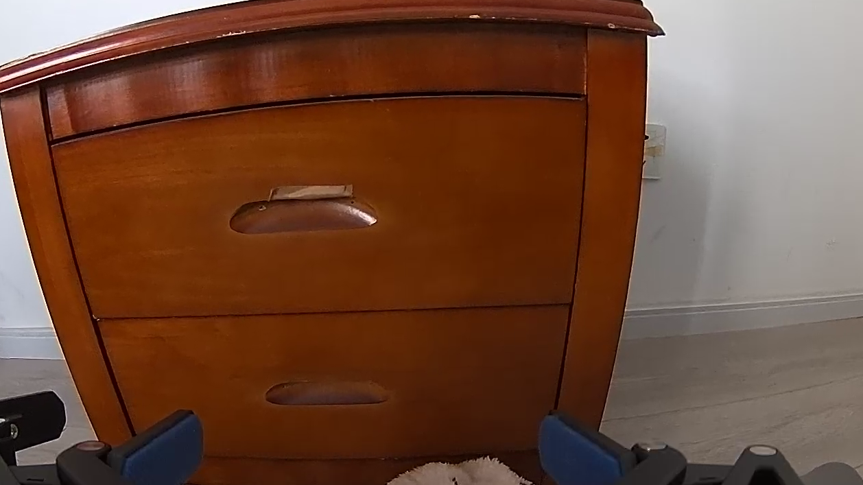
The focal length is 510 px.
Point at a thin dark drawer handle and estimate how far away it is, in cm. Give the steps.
Position in the image: (302, 390)
Edge pixels: (266, 393), (387, 393)
Size in the image = 387 − 266 = 121 px
Actual size ≈ 10.3 cm
Depth = focal length × actual size / size in the image = 510 × 10.3 / 121 = 43.4 cm
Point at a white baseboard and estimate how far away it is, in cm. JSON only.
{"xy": [774, 313], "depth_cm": 77.7}
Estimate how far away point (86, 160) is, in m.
0.340
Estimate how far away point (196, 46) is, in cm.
30.4
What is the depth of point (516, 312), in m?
0.379
